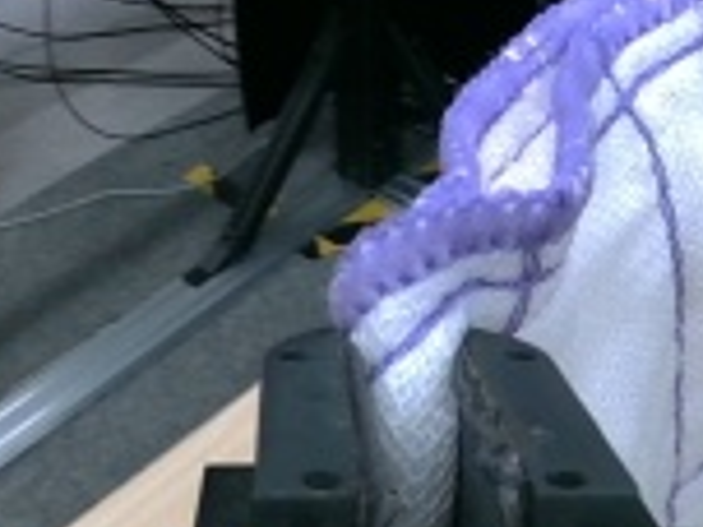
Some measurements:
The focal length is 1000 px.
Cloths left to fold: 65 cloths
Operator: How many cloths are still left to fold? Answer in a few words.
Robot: 65 cloths
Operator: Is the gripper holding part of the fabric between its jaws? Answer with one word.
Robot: Yes
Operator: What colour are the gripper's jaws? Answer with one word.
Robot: Black
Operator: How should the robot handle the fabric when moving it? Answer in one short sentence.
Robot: Keep a firm grip and move it slowly so it doesn't slip or snag.
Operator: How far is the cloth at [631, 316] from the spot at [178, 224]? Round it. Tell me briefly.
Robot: Just about 1.49 m.
